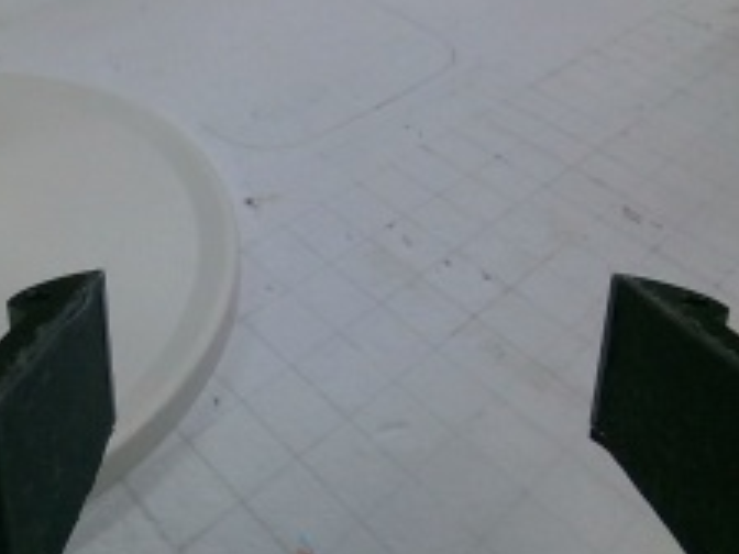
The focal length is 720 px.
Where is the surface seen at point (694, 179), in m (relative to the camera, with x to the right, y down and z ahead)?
(0.132, -0.040, 0.312)

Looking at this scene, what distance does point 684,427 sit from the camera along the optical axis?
88 millimetres

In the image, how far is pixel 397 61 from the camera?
0.351m

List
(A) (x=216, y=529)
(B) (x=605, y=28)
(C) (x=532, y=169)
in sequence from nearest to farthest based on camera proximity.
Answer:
(A) (x=216, y=529), (C) (x=532, y=169), (B) (x=605, y=28)

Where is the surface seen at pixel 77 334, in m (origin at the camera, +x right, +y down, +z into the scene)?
(-0.037, 0.007, 0.086)

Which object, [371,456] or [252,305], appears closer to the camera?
[371,456]

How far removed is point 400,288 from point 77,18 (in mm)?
229

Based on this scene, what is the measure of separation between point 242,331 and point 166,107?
128mm

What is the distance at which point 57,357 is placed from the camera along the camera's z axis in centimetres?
8.0

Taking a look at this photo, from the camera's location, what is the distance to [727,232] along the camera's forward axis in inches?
11.40

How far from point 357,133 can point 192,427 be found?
15.6 centimetres

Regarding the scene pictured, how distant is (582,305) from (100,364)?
0.618 ft

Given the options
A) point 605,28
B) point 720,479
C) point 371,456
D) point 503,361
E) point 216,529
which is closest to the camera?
point 720,479

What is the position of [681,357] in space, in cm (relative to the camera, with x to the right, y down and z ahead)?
(3.6, 1.0, 8.9)

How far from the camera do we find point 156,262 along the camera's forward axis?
0.221 m

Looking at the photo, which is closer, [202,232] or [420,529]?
[420,529]

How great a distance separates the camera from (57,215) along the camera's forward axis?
22.8 centimetres

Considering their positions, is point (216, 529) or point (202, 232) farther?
point (202, 232)

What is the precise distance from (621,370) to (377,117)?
0.229 meters

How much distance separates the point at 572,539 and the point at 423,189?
0.140 m

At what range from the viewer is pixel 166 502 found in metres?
0.177

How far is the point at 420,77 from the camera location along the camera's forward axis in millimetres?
342

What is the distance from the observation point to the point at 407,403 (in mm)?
210
